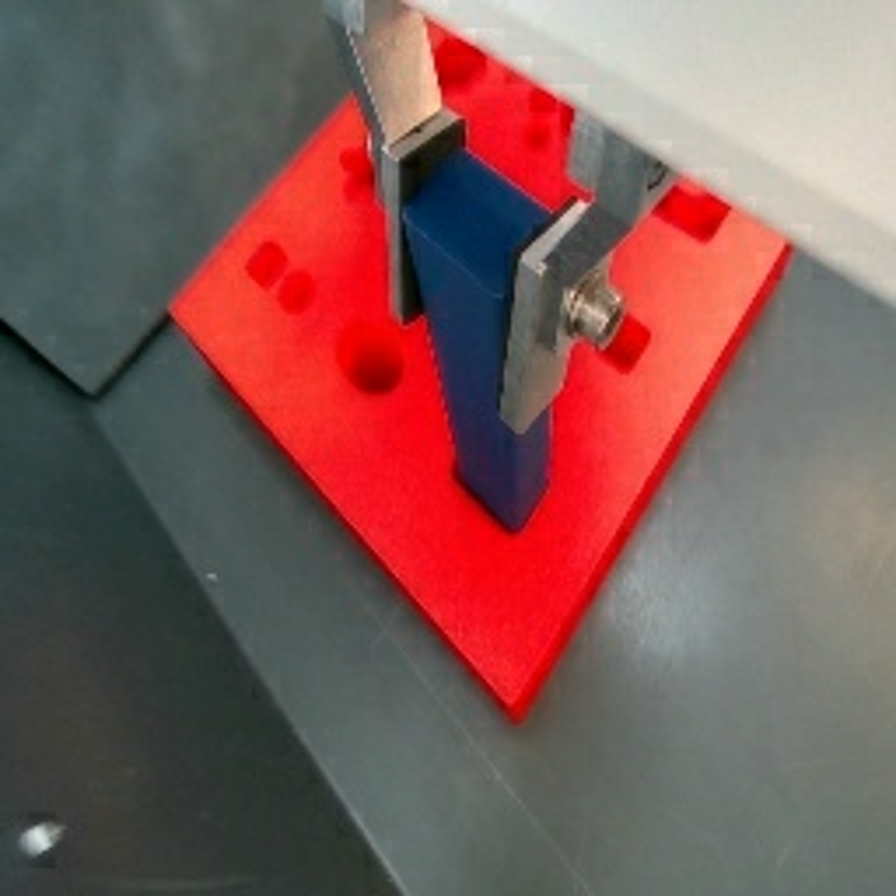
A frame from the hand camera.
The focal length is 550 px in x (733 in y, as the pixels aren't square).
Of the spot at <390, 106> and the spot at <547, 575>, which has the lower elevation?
The spot at <547, 575>

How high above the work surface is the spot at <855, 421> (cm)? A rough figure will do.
0 centimeters

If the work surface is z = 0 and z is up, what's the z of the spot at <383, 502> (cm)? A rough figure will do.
5 centimeters

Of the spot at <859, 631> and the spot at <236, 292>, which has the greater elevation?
The spot at <236, 292>

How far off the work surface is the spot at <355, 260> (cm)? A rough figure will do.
5 centimeters

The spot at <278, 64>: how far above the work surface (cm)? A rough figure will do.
4 centimeters

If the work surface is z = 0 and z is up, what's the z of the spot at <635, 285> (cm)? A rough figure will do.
5 centimeters

